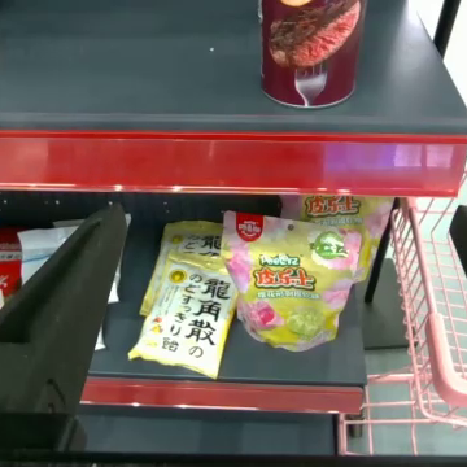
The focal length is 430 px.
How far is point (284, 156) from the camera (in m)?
0.276
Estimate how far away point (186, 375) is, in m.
0.592
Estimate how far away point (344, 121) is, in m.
0.269
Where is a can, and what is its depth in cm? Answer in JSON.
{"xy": [311, 27], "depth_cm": 24.3}
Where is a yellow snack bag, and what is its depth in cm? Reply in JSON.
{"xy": [184, 331], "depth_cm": 61.5}
